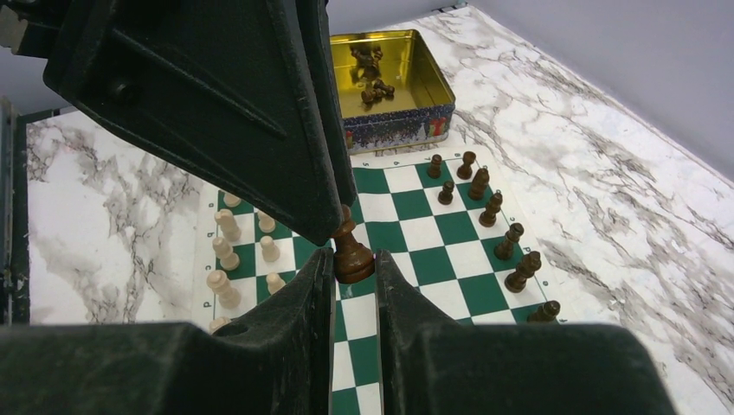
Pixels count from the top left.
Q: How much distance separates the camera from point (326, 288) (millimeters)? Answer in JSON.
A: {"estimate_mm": 105}
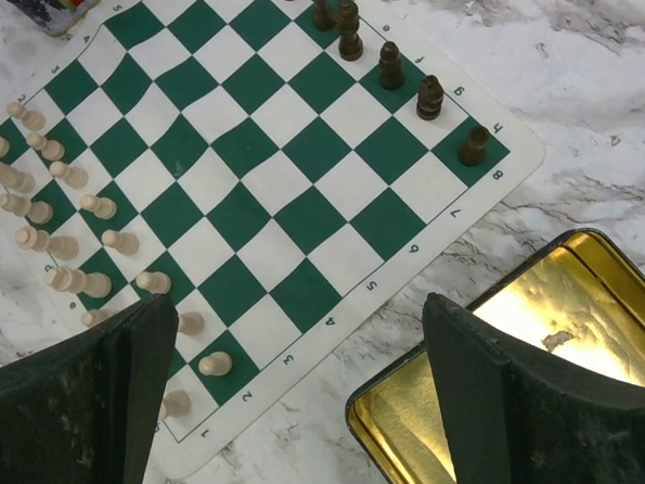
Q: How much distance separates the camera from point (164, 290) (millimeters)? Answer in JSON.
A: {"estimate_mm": 328}
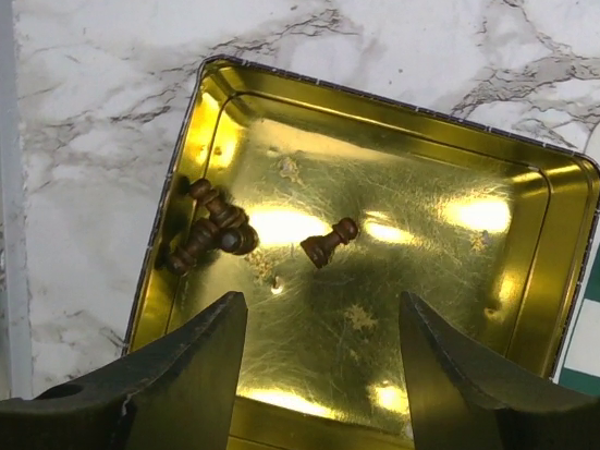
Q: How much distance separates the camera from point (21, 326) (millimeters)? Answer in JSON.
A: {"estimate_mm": 272}
